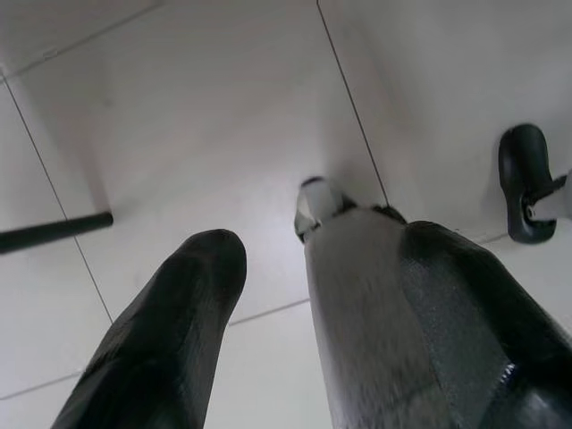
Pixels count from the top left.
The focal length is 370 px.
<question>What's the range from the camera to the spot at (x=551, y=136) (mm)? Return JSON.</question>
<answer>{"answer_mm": 574}</answer>
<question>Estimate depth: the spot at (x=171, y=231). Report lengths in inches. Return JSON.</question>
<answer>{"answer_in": 25.9}</answer>
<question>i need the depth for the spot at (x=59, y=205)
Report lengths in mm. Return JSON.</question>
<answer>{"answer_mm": 667}</answer>
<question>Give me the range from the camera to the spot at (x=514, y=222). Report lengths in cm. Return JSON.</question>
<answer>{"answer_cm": 58.6}</answer>
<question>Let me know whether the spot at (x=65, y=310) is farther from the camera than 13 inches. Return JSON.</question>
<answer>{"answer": true}</answer>
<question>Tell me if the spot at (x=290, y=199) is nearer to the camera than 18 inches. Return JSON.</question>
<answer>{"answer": false}</answer>
